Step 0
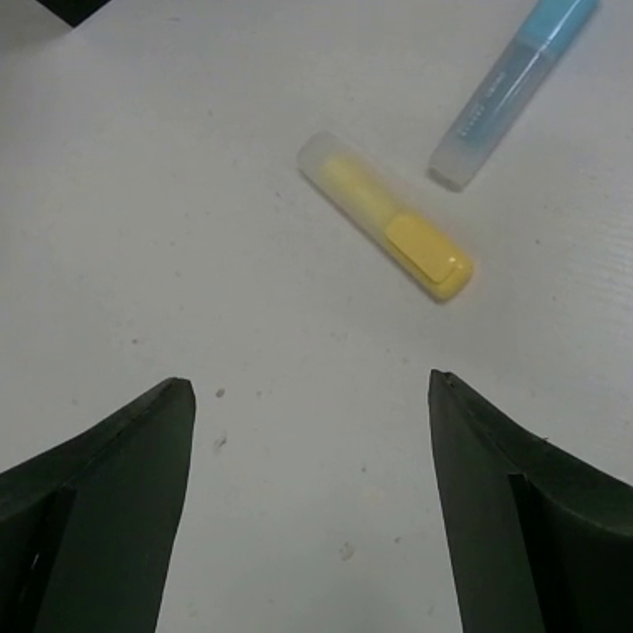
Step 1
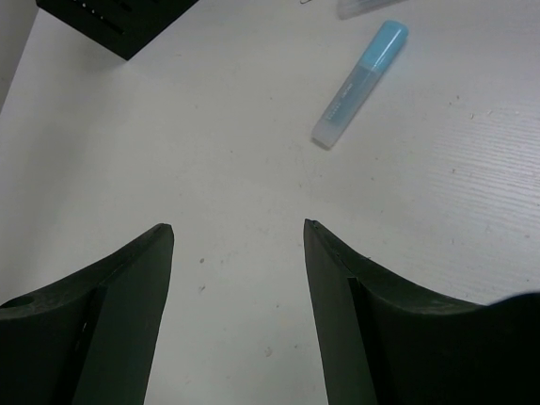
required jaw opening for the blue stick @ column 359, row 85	2.3 centimeters
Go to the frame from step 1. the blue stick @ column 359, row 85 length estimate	11.9 centimeters
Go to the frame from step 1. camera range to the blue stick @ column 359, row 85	31.6 centimeters
